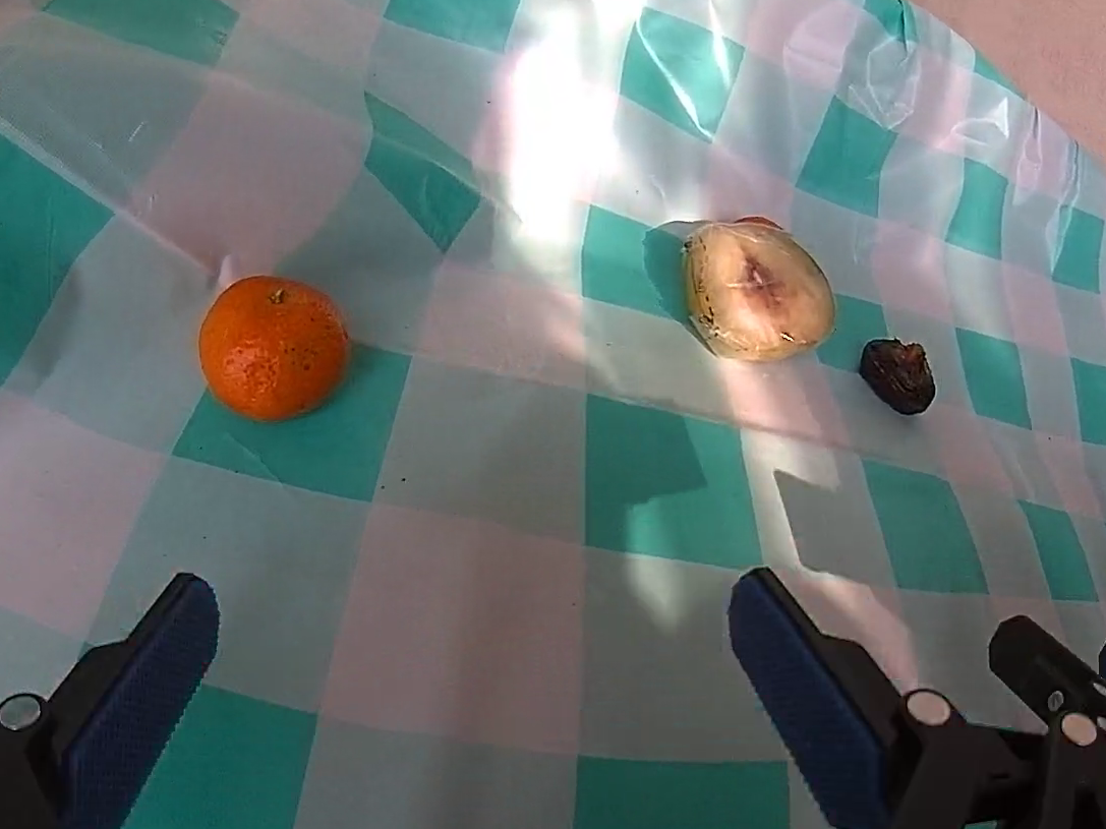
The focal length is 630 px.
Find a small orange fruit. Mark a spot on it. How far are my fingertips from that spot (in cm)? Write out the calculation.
Where the fingertips would meet: pixel (473, 567), depth ≈ 13.1 cm
Small orange fruit: pixel (272, 338), depth ≈ 15.2 cm
Forward = object depth − fingertip depth = 15.2 − 13.1 = 2.1 cm
Right of the fingertips ≈ -5.1 cm
Down from the fingertips ≈ -5.1 cm
Total distance = √(forward² + right² + down²) = √(2.1² + (-5.1)² + (-5.1)²) = 7.5 cm
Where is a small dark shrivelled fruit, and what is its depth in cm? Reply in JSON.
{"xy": [893, 370], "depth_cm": 22.9}
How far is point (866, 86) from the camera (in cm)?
25.7
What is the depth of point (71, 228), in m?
0.124
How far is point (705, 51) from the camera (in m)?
0.257
